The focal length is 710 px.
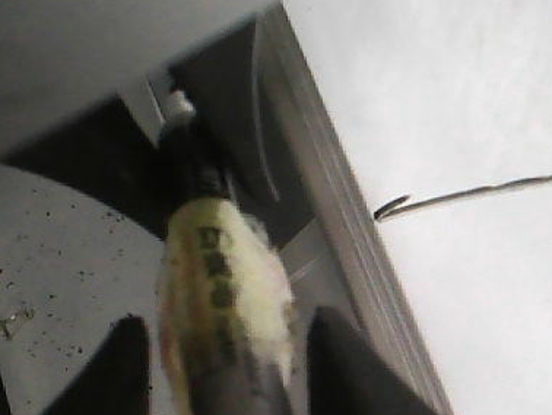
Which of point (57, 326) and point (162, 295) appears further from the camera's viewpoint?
point (57, 326)

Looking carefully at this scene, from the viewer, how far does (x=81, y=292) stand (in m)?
1.049

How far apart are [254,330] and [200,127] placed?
0.057 meters

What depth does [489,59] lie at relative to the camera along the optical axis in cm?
23.9

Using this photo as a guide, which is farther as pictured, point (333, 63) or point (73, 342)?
point (73, 342)

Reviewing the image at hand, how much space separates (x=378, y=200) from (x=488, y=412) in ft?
0.258

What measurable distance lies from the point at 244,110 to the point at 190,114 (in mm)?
19

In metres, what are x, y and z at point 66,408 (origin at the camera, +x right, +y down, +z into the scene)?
(-0.025, 0.023, 0.084)

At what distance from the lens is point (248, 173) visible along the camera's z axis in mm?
159

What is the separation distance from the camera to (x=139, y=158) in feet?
0.476

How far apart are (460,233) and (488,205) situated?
13 millimetres

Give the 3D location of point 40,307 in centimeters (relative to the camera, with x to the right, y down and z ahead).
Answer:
(-34.3, 14.5, 102.9)

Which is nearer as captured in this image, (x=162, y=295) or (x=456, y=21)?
(x=162, y=295)

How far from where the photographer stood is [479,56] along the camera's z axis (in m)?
0.241

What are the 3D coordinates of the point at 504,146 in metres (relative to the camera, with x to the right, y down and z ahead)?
(0.074, -0.020, 0.238)

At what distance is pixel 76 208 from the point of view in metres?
1.087

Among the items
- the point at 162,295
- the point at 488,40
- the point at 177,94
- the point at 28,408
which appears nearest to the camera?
the point at 162,295

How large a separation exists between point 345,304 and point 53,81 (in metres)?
0.245

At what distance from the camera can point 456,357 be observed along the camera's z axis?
0.251 m

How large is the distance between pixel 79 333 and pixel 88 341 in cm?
1.7

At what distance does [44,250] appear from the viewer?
1055 mm

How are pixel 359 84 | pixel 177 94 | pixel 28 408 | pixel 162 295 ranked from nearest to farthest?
pixel 162 295, pixel 177 94, pixel 359 84, pixel 28 408

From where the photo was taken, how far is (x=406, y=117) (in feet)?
0.841
